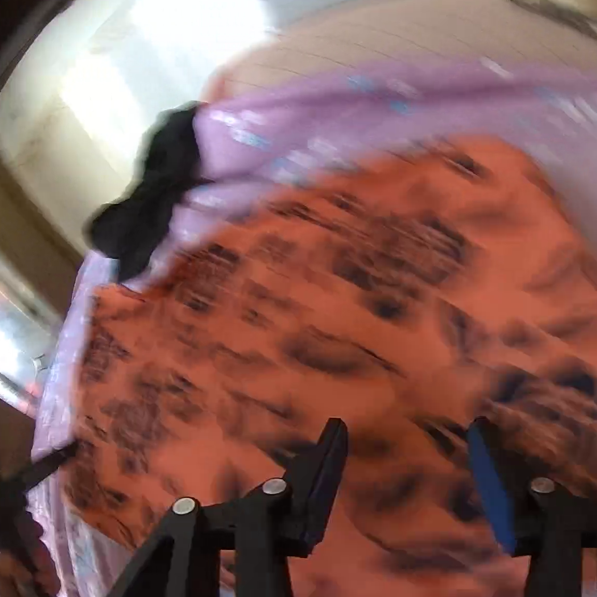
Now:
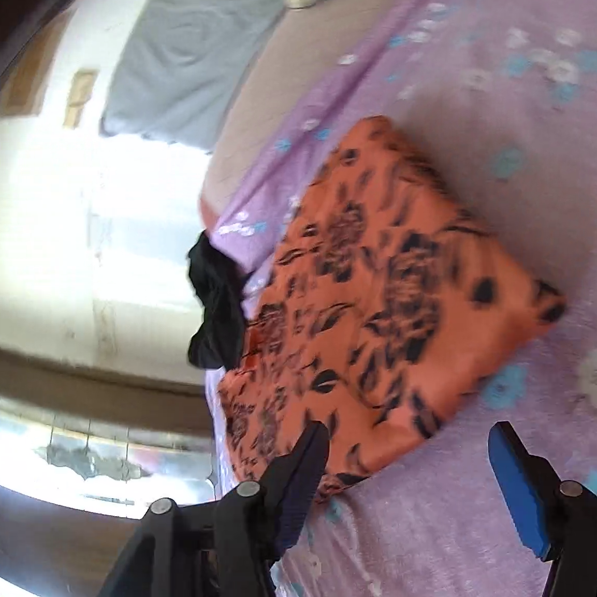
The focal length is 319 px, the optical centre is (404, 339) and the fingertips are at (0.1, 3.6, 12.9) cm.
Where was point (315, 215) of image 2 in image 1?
[360, 187]
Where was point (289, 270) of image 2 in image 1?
[272, 221]
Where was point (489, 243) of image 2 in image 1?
out of view
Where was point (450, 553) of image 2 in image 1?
out of view
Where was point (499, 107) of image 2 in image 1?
out of view
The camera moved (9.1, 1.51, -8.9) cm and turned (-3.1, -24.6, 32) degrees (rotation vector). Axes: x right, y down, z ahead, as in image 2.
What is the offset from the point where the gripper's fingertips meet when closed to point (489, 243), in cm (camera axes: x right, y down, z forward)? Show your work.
In image 1: out of view, so can't triangulate
Estimated depth: about 11.1 cm
Right of the camera: about 3.1 cm
Down from the camera: about -3.6 cm
Offset = (right, down, depth) - fingertips = (3.1, -3.6, 11.1) - (0.1, 3.6, 12.9) = (3.0, -7.2, -1.8) cm
Is that point where the fingertips would close? no
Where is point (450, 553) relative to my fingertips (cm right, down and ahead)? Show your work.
In image 1: out of view, so can't triangulate
Estimated depth: about 13.5 cm
Right of the camera: about 2.4 cm
Down from the camera: about 10.9 cm
Offset = (right, down, depth) - fingertips = (2.4, 10.9, 13.5) - (0.1, 3.6, 12.9) = (2.3, 7.3, 0.6) cm
Is that point where the fingertips would close? no
